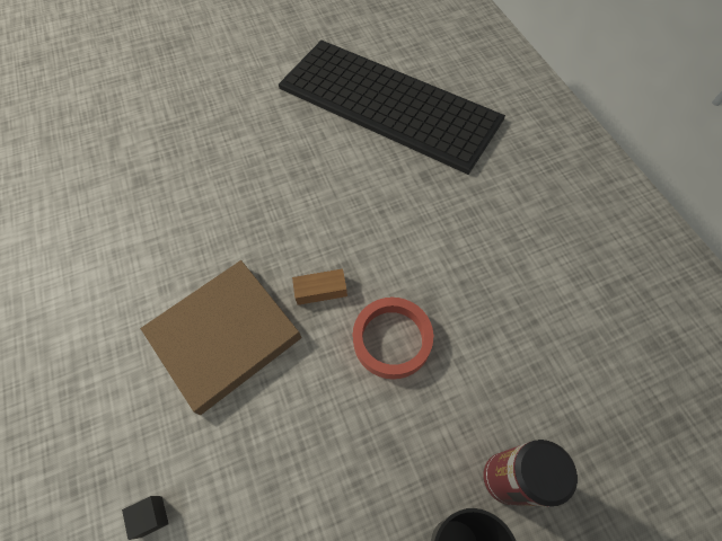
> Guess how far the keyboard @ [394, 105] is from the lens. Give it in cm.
~75 cm
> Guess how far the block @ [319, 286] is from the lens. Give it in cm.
~60 cm
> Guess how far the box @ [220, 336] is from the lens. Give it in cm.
~57 cm
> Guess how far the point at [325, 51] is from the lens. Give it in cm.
~81 cm
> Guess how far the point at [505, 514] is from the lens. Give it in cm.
~50 cm
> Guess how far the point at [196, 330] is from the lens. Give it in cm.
~57 cm
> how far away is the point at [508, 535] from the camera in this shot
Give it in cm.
~40 cm
